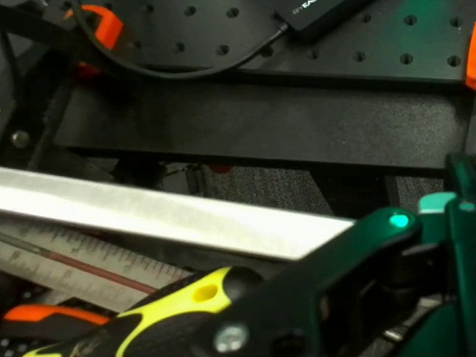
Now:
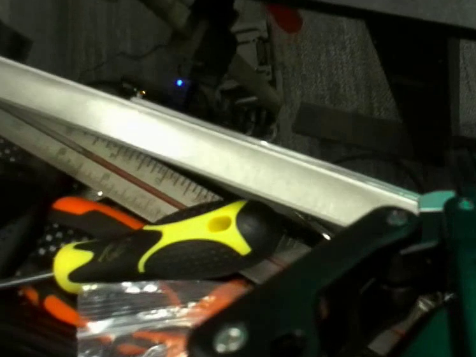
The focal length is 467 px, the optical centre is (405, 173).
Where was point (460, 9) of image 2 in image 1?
[392, 149]
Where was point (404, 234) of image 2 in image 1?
on the gripper
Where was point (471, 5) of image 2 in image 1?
[402, 144]
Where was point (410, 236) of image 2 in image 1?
on the gripper
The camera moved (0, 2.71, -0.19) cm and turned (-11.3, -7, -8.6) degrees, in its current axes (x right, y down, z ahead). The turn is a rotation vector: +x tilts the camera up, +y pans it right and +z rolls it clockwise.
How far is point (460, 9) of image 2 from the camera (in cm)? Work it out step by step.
Match in image 1: (392, 149)
Lens distortion: small
With the camera's turn undone = (392, 149) rotated by (11.3, 7, 8.6) degrees = (461, 57)
Parallax in y = 57 - 9 = 48 px
Pixels from centre = 57 - 173 = -116 px
Depth = (focal length · move down - pixels from centre · move ahead) / parallax = (467 · 2.71 - (-116) · (-0.19)) / 48 = (1265.57 - 22.04) / 48 = 1243.53 / 48 = 25.9 cm
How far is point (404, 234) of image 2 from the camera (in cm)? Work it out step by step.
Match in image 1: it moves with the camera, so can't triangulate
Depth by eye ≈ 11.3 cm
